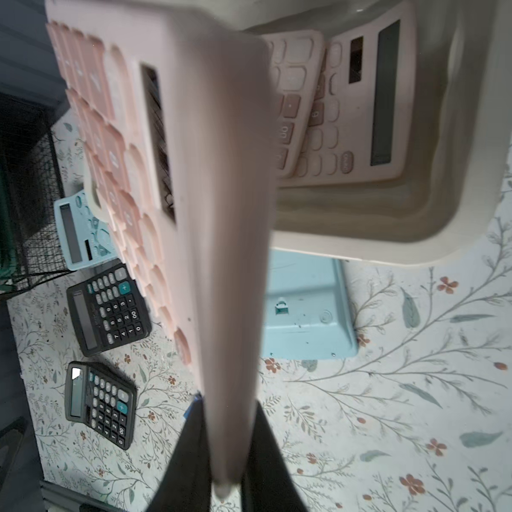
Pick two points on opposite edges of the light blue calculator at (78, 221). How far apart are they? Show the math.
True span ≈ 12.0 cm
Edges: (70, 196), (93, 265)
Apparent span = √((93 - 70)² + (265 - 196)²) = 73 px
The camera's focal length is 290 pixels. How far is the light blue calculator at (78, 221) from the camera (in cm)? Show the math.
Depth = focal length · true span / apparent span = 290 · 12.0 / 73 = 47.7 cm
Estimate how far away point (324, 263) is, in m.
0.288
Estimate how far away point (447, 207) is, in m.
0.132
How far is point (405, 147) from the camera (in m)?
0.223
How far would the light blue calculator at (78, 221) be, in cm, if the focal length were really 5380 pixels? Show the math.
Depth = focal length · true span / apparent span = 5380 · 12.0 / 73 = 884.4 cm
